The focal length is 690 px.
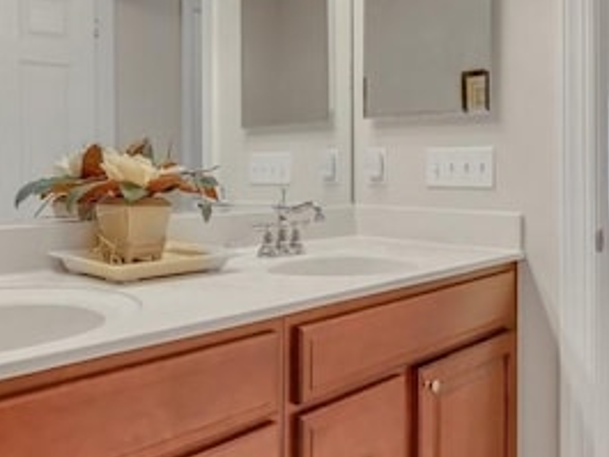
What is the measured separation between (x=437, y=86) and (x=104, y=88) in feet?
3.02

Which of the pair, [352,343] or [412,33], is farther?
[412,33]

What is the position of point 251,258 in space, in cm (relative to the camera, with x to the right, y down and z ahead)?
(-14, 7, 182)

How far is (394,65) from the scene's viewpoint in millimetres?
2056

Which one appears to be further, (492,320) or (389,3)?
(389,3)

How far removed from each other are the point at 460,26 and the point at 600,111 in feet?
1.42

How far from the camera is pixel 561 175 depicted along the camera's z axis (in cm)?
175

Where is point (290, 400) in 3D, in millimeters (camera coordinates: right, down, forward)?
(-27, 285, 1191)

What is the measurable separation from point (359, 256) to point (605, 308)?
2.00 feet

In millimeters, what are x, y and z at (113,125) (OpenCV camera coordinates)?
(-465, -253, 1639)

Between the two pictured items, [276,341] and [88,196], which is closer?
[276,341]

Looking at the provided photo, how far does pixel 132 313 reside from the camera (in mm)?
1066

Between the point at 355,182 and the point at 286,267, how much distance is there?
539 mm

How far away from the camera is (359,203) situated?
2191 mm

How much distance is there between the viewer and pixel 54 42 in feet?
4.94

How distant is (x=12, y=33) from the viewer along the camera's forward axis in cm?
143

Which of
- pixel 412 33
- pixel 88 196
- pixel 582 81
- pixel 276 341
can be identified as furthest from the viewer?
pixel 412 33

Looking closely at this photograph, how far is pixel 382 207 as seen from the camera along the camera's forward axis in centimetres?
213

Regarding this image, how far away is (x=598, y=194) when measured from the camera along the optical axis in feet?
5.71

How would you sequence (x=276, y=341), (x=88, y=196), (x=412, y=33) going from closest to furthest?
(x=276, y=341) → (x=88, y=196) → (x=412, y=33)

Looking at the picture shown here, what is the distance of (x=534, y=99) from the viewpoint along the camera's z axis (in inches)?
70.5

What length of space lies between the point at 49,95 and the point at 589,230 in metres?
1.31

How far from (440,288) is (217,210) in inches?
26.0
